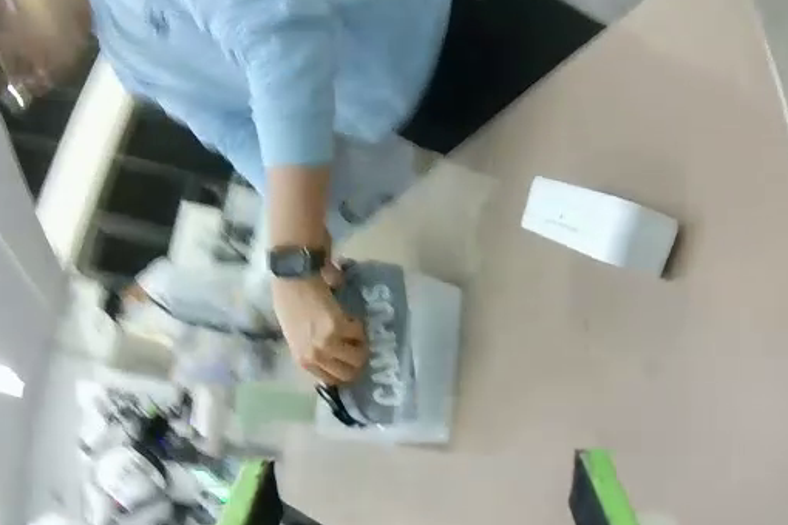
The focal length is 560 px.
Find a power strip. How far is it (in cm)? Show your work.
Position in the image: (600, 224)
Edge pixels: (589, 256), (609, 194)
Apparent span = √((609 − 589)² + (256 − 194)²) = 65 px
True span ≈ 4.8 cm
Depth = focal length × true span ÷ apparent span = 560 × 4.8 ÷ 65 = 41.4 cm
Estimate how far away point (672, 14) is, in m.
0.436
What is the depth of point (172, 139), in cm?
488.6
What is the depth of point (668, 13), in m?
0.442
